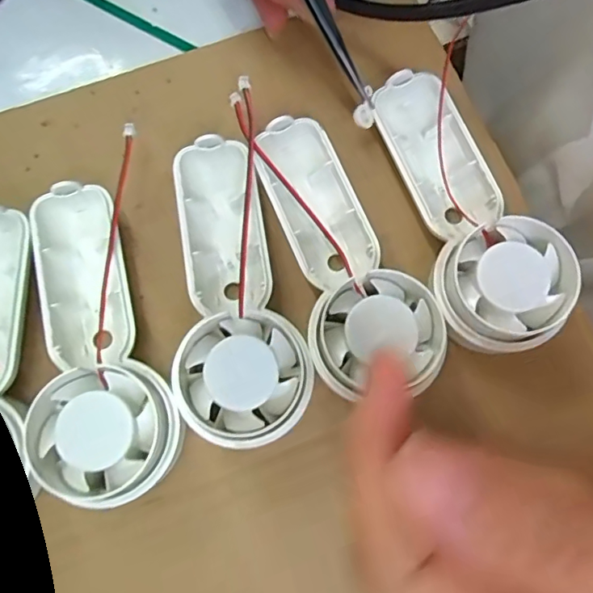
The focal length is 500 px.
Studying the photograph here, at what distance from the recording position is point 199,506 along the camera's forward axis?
177 millimetres

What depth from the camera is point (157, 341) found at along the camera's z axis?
192 millimetres

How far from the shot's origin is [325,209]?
202 millimetres

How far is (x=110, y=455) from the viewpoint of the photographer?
0.513 ft

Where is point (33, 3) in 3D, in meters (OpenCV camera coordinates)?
(-0.117, -0.131, 0.225)

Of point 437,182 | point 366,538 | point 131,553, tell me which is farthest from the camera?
point 437,182

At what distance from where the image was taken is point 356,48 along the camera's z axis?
21.6 cm

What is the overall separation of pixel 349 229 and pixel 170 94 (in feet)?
0.313

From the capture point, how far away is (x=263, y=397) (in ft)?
0.533

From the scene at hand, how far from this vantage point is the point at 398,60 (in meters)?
0.218

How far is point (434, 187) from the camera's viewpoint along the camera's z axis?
20.1 cm

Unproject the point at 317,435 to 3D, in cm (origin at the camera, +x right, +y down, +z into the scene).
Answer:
(0.8, 5.1, 18.5)

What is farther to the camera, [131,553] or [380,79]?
[380,79]

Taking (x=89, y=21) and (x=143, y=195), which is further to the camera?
(x=89, y=21)

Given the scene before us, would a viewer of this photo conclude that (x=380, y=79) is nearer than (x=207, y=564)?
No

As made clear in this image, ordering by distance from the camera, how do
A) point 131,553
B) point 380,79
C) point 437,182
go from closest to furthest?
point 131,553 < point 437,182 < point 380,79

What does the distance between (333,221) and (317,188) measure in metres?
0.015

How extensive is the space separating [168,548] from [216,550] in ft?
0.054

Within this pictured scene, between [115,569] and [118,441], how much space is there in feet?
0.163

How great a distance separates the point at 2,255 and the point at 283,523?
145 mm

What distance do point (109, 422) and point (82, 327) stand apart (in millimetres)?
45

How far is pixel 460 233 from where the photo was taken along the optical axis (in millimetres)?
195

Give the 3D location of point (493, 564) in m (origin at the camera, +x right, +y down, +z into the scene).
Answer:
(0.036, 0.049, 0.092)
